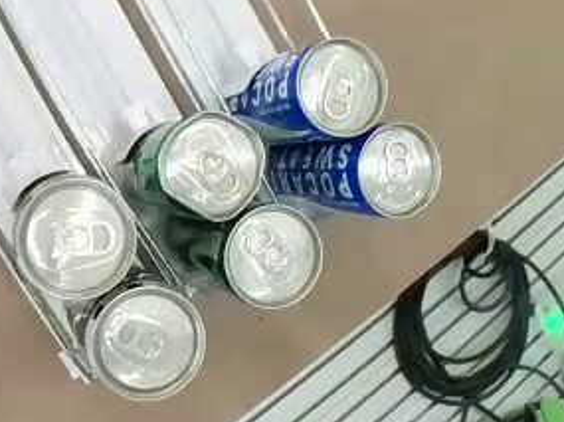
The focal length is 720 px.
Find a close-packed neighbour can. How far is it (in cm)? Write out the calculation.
Position in the image: (264, 256)
Opposite edges: (187, 267), (321, 250)
Size in pixels = √((321 - 187)² + (267 - 250)²) = 135 px
True size ≈ 6.9 cm
Distance = focal length · true size / size in pixels = 720 · 6.9 / 135 = 36.8 cm
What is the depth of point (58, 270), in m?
0.294
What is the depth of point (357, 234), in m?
0.524
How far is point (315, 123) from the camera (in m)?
0.352
